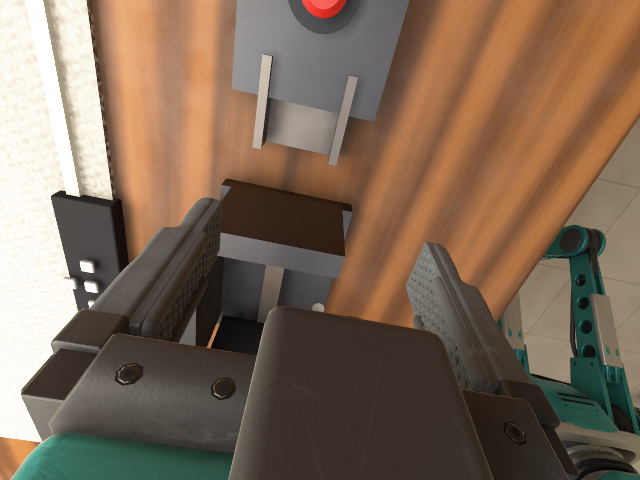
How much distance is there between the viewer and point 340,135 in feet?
0.757

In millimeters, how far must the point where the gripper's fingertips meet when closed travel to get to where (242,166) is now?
146

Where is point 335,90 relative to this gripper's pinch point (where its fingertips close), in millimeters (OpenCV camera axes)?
(10, -103, 62)

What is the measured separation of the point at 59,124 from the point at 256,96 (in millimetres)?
152

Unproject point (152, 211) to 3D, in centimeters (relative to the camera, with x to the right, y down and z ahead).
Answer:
(-15.2, -2.6, 29.8)

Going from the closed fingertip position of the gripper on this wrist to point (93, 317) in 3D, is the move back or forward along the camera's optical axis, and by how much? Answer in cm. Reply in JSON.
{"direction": "back", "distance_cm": 7.8}

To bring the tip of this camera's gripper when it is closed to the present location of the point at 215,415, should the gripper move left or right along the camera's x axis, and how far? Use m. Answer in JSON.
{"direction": "left", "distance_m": 0.019}

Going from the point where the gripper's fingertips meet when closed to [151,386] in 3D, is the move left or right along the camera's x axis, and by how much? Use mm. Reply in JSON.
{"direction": "left", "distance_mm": 32}

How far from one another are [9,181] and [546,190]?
456 millimetres

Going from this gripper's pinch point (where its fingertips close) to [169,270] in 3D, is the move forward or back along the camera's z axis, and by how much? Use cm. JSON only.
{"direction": "back", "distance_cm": 5.6}

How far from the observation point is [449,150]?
0.261m

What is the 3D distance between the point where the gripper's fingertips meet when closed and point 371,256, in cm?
16.6

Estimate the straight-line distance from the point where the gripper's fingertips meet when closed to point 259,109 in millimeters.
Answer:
120

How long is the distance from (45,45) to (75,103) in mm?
38

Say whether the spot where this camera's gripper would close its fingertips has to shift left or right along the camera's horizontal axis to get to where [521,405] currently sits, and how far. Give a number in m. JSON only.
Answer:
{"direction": "right", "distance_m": 0.046}

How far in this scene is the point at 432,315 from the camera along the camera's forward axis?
0.132 meters

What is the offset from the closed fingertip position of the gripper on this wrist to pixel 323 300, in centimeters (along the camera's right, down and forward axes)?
(0.3, 5.8, 16.9)

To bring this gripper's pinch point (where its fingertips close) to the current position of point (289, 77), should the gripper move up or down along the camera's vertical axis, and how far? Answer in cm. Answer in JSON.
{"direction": "up", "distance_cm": 11.0}

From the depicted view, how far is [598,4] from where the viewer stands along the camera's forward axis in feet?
0.686

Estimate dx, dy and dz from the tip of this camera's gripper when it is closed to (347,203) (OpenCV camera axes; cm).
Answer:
(2.4, -3.5, 12.9)
